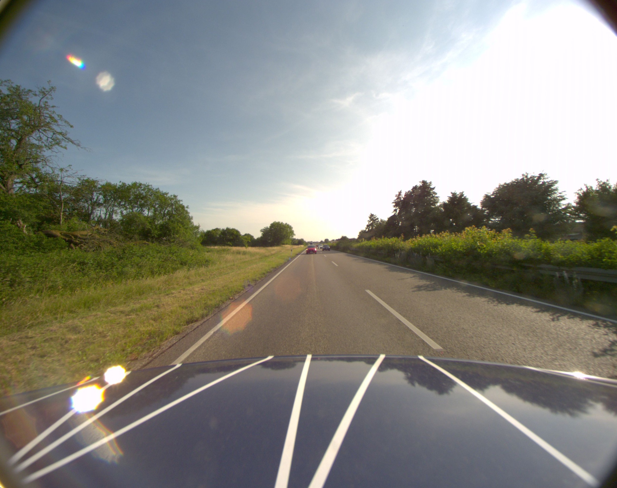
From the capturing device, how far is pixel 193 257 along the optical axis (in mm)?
16238

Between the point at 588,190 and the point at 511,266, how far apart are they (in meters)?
22.9

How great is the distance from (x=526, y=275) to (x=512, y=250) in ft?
3.23

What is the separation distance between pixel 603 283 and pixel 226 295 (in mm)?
9928

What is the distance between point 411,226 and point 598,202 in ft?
115

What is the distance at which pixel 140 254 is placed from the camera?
12.3 m

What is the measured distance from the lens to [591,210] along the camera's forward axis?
1935 cm

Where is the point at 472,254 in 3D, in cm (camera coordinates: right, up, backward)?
(656, -31, -874)

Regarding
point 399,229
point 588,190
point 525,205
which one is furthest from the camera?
point 399,229

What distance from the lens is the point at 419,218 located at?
173 ft

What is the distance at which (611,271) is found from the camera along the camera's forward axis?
16.0ft

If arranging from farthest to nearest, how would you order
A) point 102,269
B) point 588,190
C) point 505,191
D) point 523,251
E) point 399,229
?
point 399,229 → point 505,191 → point 588,190 → point 102,269 → point 523,251

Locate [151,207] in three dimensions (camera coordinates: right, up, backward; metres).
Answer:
(-18.33, 4.50, -25.11)

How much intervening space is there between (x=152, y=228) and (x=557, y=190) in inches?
2081

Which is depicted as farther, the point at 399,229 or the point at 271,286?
the point at 399,229

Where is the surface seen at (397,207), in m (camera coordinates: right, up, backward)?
(26.47, 11.61, -65.38)

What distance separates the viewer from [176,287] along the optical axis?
32.1ft

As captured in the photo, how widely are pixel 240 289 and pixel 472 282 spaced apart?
8844 millimetres

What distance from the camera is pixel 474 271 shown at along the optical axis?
338 inches

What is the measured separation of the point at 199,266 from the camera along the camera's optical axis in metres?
15.4

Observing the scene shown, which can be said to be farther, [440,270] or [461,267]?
[440,270]

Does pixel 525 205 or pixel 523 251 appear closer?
pixel 523 251

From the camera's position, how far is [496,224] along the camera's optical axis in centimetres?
3249
